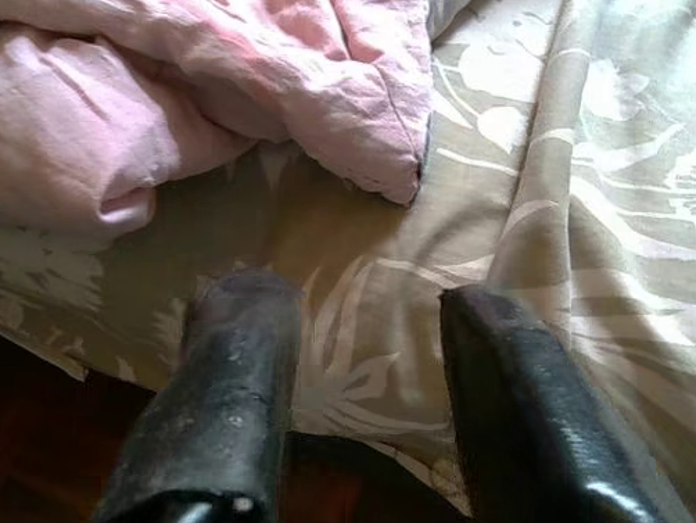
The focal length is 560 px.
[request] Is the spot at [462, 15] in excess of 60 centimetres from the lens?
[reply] No.
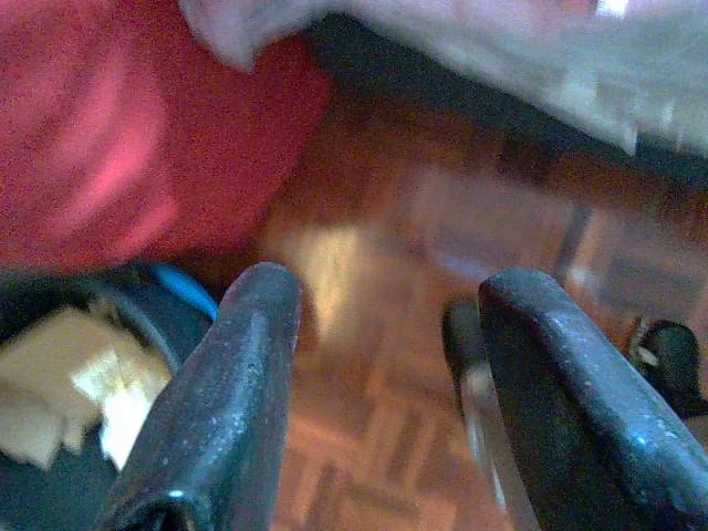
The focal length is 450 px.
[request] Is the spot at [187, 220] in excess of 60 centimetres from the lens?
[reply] No.
